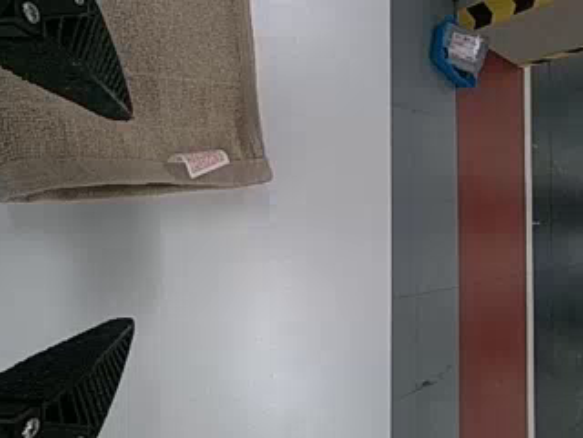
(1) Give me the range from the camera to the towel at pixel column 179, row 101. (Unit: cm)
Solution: 26.0
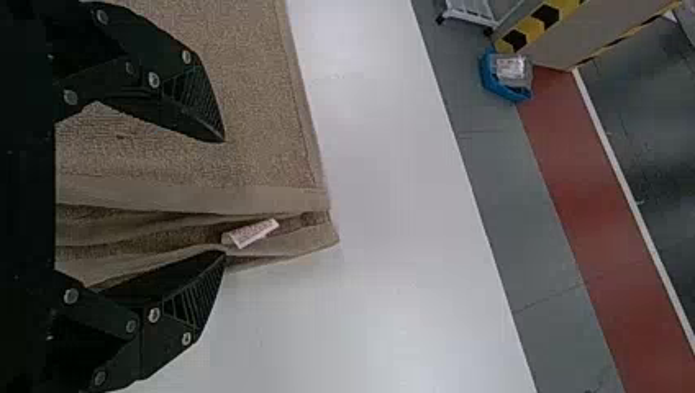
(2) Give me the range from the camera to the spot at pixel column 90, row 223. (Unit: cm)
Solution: 17.7
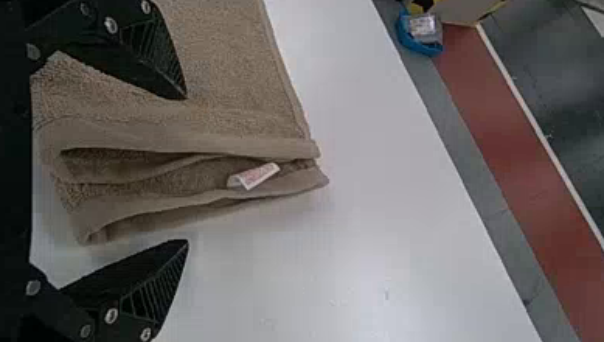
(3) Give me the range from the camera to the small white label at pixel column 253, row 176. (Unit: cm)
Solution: 23.7
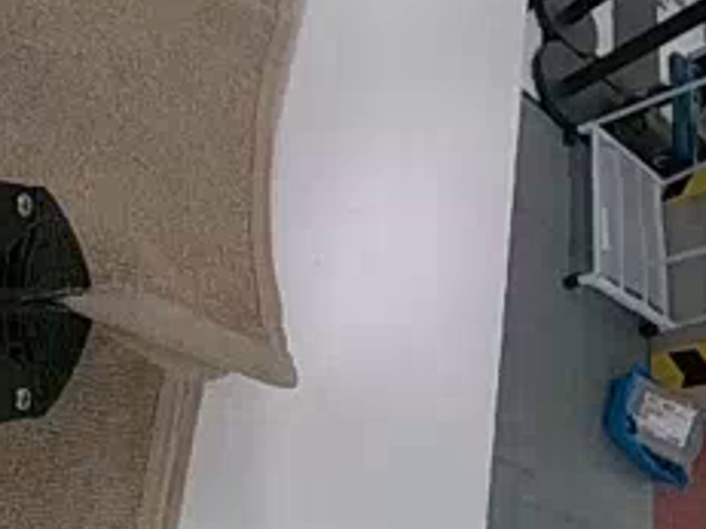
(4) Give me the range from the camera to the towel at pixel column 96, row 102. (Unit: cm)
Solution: 27.5
